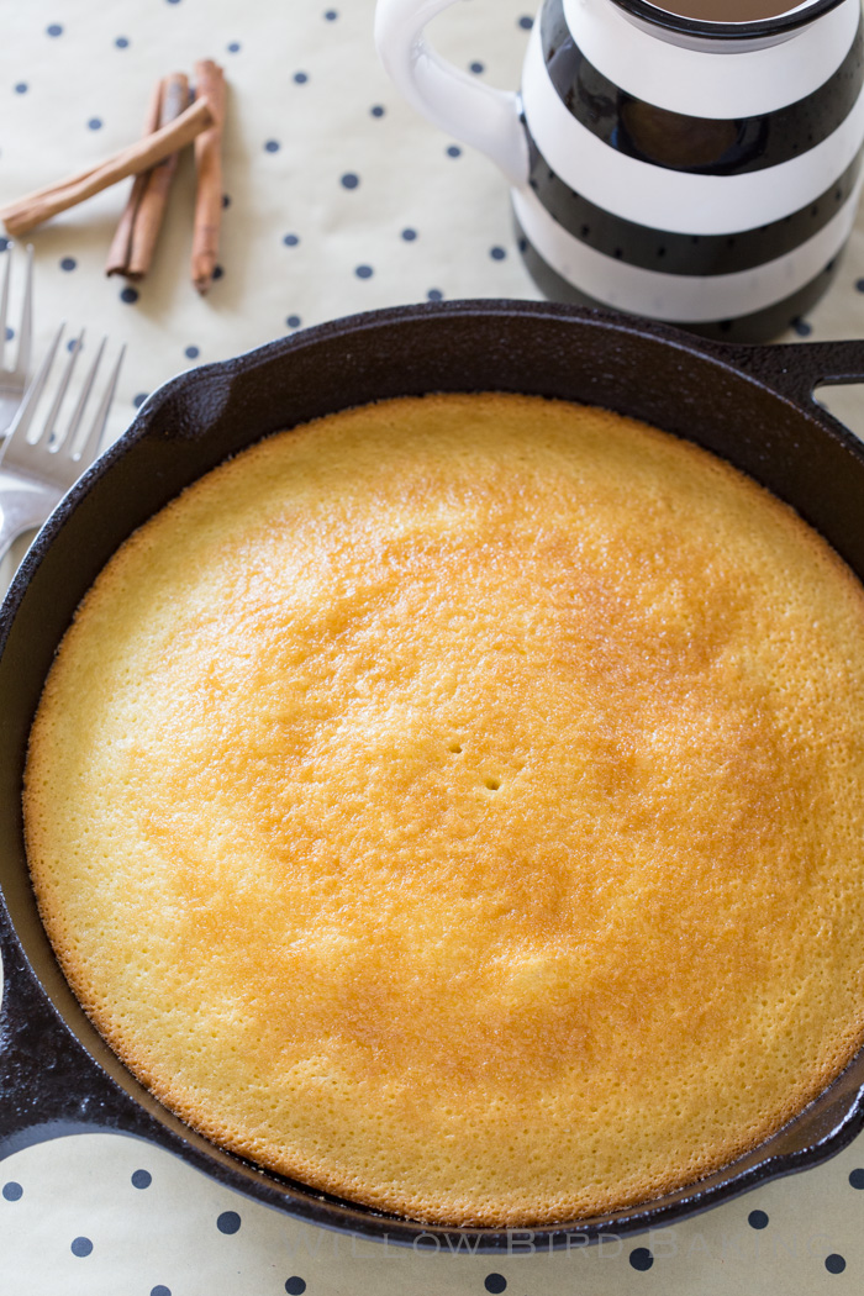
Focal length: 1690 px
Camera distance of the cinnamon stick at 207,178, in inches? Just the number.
19.7

